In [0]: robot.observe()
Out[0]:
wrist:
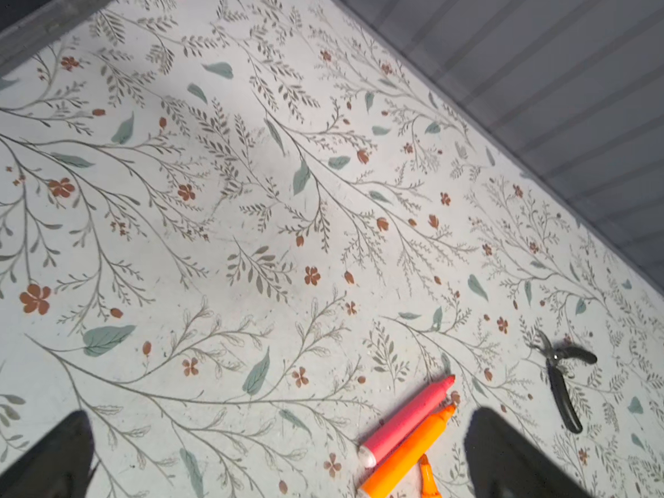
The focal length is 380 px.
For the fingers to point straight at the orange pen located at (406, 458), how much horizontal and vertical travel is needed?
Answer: Right: 102 mm and down: 208 mm
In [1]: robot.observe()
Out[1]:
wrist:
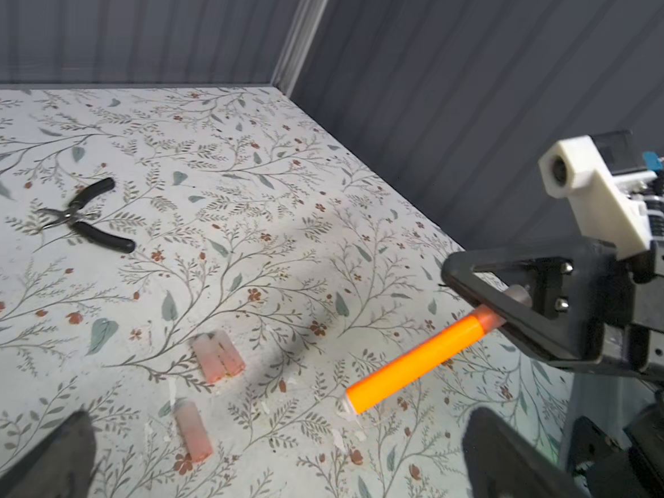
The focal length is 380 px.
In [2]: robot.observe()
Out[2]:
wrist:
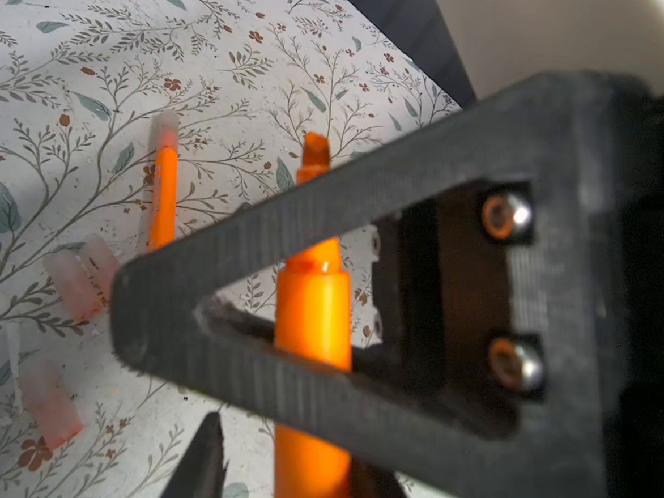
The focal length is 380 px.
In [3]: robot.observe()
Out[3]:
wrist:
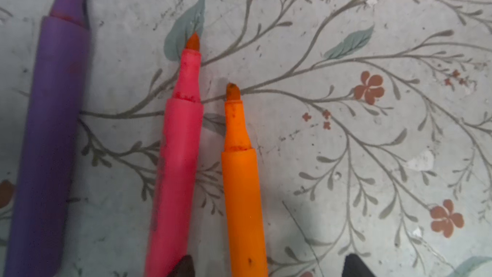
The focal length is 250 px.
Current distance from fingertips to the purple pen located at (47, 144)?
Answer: 94 mm
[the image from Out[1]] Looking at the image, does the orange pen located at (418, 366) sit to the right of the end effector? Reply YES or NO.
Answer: YES
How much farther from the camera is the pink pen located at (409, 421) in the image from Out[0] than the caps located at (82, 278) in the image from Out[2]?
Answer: 98 mm
